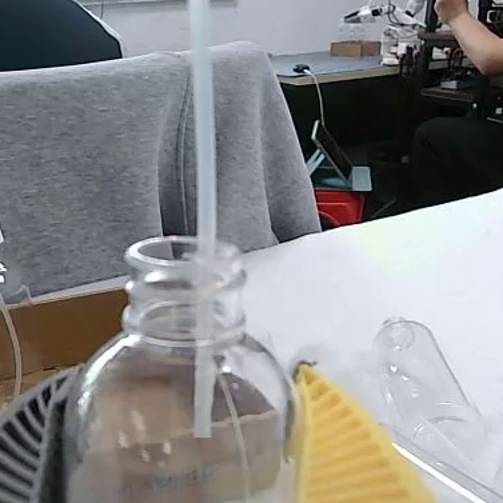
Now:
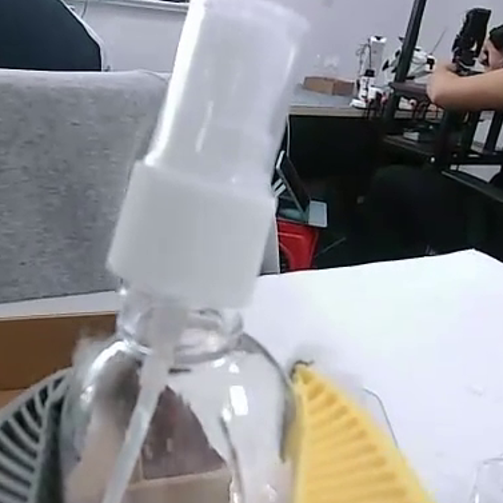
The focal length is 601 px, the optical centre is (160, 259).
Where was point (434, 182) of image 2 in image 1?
[480, 128]
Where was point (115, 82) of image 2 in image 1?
[133, 65]
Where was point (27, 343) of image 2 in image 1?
[84, 320]
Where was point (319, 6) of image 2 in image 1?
out of view
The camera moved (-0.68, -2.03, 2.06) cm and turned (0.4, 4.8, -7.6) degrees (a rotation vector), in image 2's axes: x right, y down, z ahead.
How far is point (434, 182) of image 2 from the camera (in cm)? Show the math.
Match in image 1: (480, 128)
Lens distortion: small
Without the rotation = (480, 128) rotated by (-0.4, -4.8, 7.6) degrees = (431, 176)
Disparity in y = 176 − 182 = -6 px, too small to triangulate
Depth by eye ≈ 176.6 cm
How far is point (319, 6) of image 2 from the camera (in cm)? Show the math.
Match in image 1: out of view, so can't triangulate
Depth by eye ≈ 298.2 cm
